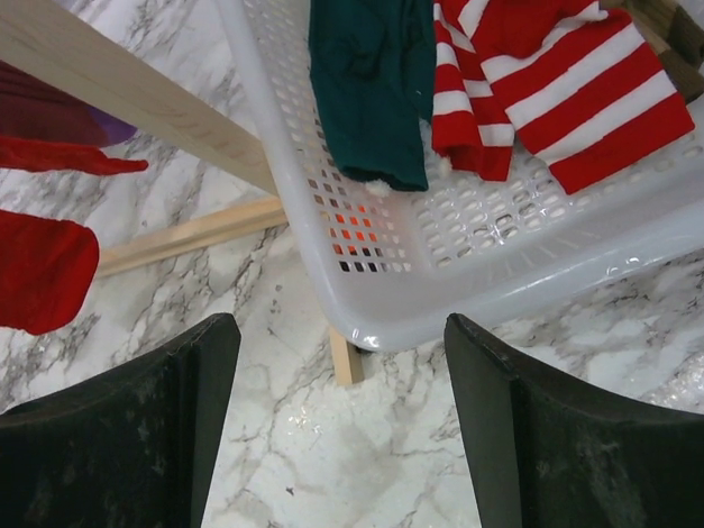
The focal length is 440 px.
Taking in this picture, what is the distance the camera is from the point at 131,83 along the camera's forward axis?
0.548 ft

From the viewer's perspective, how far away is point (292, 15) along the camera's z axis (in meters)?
0.319

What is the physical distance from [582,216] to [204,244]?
0.294 metres

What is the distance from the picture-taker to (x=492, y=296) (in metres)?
0.193

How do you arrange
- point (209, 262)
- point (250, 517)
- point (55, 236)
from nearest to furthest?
point (55, 236) < point (250, 517) < point (209, 262)

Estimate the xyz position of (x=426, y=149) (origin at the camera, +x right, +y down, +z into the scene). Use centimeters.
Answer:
(5.2, -8.0, 31.0)

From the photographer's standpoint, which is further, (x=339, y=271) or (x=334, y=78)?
(x=334, y=78)

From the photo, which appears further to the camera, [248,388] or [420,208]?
[248,388]

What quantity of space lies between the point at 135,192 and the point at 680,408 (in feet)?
1.543

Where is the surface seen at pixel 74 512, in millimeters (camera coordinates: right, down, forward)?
(-42, 38, 66)

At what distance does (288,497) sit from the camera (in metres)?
0.333

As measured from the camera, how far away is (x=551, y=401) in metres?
0.074

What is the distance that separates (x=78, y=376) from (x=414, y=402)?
345 millimetres

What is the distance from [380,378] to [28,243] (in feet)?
0.796

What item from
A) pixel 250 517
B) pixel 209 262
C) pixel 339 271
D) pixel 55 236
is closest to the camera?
pixel 339 271

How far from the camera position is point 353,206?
0.272m

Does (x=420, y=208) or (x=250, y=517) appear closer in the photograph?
(x=420, y=208)

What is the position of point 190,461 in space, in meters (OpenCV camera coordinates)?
(-0.040, 0.049, 0.107)

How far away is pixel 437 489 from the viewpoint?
292 millimetres

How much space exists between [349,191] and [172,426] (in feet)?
0.657

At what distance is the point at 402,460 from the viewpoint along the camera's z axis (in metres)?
0.303

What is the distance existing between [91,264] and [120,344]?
159mm

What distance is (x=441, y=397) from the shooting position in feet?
0.977
